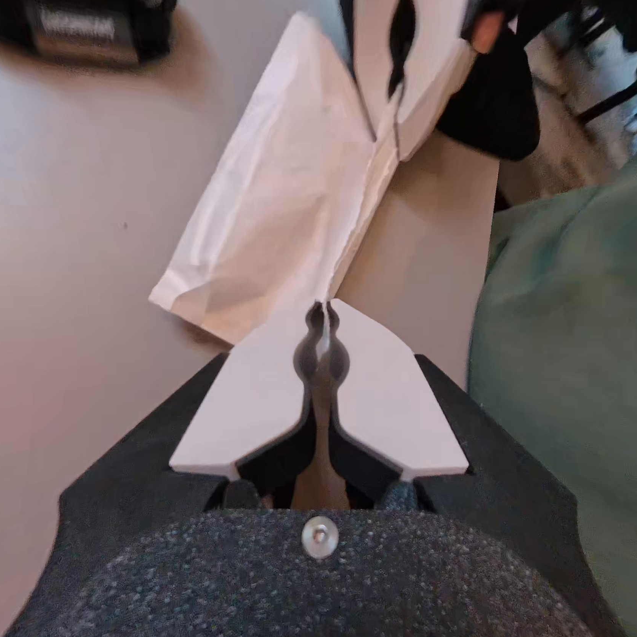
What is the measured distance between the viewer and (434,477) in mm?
61

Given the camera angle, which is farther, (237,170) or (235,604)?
(237,170)

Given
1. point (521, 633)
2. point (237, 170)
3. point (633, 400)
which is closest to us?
point (521, 633)

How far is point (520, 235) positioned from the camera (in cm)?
25.5

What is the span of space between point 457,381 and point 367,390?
0.16 m

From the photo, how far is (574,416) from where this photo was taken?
0.538ft

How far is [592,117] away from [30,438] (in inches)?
143.83

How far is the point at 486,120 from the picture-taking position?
0.25 metres

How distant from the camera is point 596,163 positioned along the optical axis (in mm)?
2585

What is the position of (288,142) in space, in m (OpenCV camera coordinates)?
(-0.012, -0.072, 0.128)

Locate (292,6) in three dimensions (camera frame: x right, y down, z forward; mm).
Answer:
(-15, -181, 184)

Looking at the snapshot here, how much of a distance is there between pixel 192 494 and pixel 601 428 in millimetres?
199

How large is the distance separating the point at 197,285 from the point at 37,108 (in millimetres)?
86

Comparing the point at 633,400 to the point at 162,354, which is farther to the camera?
the point at 633,400

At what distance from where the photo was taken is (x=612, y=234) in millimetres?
198

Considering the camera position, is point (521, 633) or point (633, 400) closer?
point (521, 633)

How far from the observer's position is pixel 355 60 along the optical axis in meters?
0.17

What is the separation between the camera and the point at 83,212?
0.12m

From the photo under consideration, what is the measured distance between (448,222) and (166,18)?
0.20 metres

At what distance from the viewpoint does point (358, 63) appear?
172 mm

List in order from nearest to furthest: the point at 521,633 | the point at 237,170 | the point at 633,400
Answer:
the point at 521,633, the point at 237,170, the point at 633,400

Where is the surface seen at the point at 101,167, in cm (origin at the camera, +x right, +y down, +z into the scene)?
(-8.3, -5.8, 12.1)

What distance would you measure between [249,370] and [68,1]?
144 millimetres
